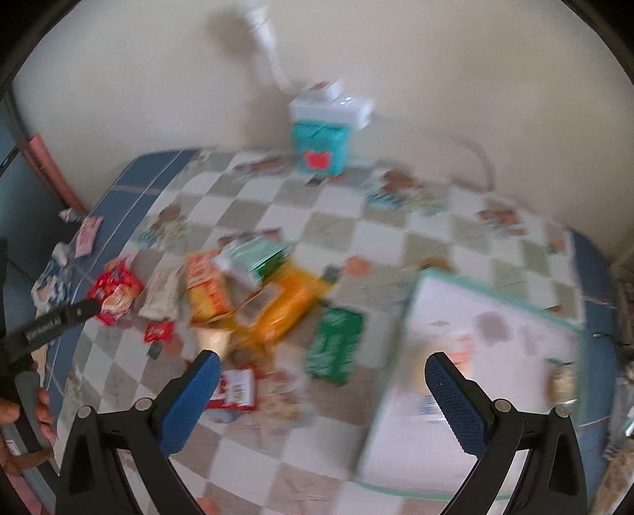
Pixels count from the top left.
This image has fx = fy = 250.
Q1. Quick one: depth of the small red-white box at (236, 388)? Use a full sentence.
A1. The camera is separated from the small red-white box at (236, 388) by 20 centimeters.

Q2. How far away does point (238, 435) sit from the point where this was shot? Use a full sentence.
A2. The distance between the lens and point (238, 435) is 19 centimeters.

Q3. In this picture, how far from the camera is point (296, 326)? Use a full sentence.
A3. From where the picture was taken, point (296, 326) is about 25 centimeters away.

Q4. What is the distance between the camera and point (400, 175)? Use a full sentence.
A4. The camera sees point (400, 175) at a depth of 38 centimeters.

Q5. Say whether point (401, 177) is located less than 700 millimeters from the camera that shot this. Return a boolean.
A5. true

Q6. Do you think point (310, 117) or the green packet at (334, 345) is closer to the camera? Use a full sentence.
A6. Between point (310, 117) and the green packet at (334, 345), the one closer to the camera is the green packet at (334, 345).

